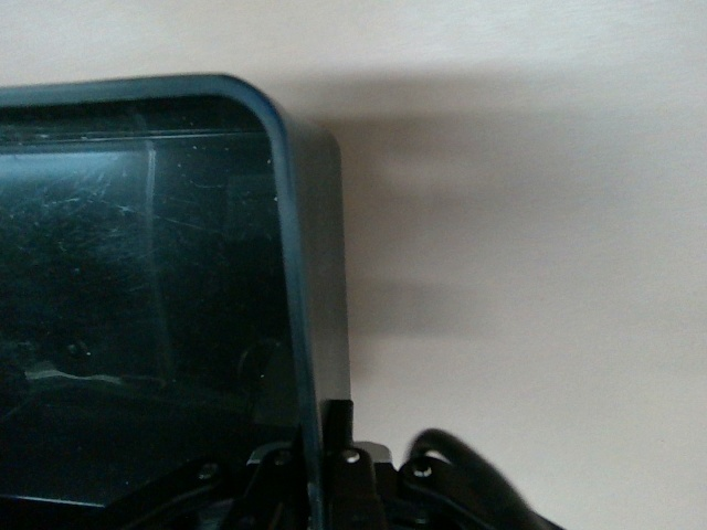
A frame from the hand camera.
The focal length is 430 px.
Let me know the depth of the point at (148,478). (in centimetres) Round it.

25 cm

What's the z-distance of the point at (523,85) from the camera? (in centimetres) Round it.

16 cm

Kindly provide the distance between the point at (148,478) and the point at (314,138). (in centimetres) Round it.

23 cm

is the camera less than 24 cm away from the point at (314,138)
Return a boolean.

true

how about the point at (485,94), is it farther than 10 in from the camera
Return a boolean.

false

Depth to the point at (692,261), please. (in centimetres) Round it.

17 cm

